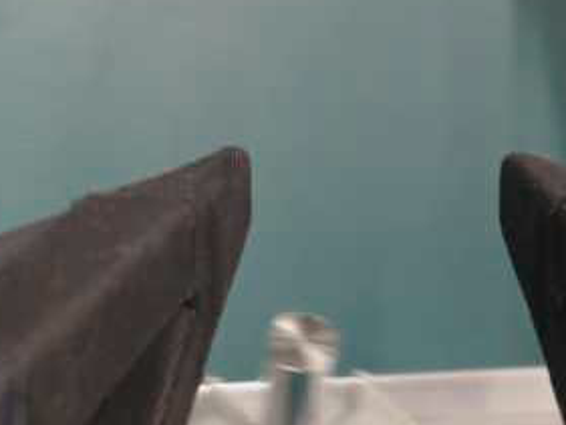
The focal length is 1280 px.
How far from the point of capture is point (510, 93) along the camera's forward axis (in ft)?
1.221

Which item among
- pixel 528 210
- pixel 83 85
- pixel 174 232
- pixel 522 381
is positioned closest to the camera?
pixel 174 232

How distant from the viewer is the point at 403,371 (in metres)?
0.325

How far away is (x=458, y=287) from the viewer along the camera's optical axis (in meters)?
0.339

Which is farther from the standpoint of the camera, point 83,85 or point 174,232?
point 83,85

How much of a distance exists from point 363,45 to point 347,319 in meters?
0.091

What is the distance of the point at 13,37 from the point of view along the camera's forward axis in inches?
14.74

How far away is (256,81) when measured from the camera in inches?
14.57

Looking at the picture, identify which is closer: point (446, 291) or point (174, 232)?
point (174, 232)

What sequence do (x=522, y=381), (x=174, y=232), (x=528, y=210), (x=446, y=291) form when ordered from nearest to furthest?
(x=174, y=232) → (x=528, y=210) → (x=522, y=381) → (x=446, y=291)

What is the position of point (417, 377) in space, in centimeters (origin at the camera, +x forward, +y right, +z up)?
(29.0, 3.0, -3.7)

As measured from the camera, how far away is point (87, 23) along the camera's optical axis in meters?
0.379

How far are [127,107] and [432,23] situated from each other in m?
0.095

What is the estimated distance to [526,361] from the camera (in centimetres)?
32.9

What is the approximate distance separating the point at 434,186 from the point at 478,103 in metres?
0.032

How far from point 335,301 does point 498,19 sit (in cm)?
11.0

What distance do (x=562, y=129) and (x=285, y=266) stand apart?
0.304 feet

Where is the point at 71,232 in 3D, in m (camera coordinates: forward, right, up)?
(0.111, -0.018, -0.002)

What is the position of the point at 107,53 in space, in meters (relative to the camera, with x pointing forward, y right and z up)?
(0.373, -0.051, 0.046)

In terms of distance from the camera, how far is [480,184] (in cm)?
35.6

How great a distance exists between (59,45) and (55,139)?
0.110 feet

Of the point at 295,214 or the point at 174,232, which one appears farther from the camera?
the point at 295,214

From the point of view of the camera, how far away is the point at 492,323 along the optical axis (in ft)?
1.095
